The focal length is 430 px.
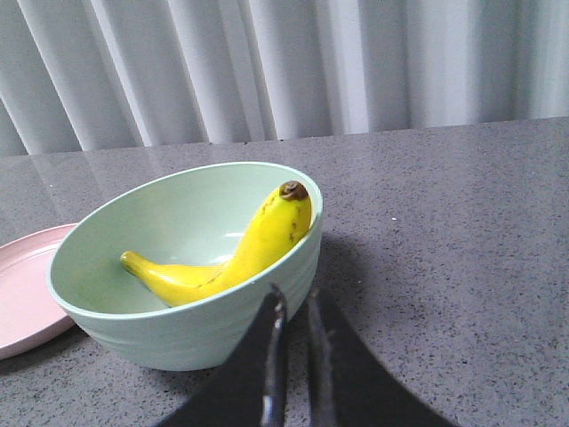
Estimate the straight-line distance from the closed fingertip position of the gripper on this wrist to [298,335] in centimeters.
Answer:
22.6

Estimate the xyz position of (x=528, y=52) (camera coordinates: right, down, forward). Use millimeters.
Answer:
(324, -204, 592)

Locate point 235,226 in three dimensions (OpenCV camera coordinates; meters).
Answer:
(-0.050, 0.021, 0.412)

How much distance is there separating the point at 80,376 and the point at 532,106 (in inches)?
25.24

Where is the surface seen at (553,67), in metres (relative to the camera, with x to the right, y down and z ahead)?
(0.351, -0.181, 0.581)

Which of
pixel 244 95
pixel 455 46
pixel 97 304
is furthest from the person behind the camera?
pixel 244 95

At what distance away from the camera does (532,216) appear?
0.408 metres

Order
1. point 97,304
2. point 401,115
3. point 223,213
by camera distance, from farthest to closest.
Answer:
point 401,115
point 223,213
point 97,304

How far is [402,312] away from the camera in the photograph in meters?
0.333

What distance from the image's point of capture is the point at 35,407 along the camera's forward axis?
0.319 meters

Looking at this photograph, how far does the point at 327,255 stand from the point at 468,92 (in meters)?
0.363

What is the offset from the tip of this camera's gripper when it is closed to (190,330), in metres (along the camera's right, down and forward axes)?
(-0.055, 0.039, 0.127)

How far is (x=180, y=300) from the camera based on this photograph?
0.345 meters

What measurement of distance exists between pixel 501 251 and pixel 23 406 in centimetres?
39.6

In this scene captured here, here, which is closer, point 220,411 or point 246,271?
point 220,411

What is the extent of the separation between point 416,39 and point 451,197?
272 millimetres

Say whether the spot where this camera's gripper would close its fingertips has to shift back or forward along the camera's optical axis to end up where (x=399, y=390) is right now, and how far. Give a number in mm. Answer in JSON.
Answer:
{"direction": "back", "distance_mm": 47}

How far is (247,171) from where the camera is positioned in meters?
0.396

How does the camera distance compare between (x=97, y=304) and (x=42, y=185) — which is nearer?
(x=97, y=304)

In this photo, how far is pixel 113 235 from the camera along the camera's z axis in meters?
0.376

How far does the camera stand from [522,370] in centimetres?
27.2

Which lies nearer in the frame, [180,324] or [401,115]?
[180,324]

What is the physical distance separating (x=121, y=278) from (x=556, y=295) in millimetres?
337

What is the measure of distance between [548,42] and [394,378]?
0.637 meters

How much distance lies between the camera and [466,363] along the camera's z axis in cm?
28.4

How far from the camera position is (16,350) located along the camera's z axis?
0.352 metres

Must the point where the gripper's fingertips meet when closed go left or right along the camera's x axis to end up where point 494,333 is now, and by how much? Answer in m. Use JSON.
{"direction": "right", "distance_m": 0.141}
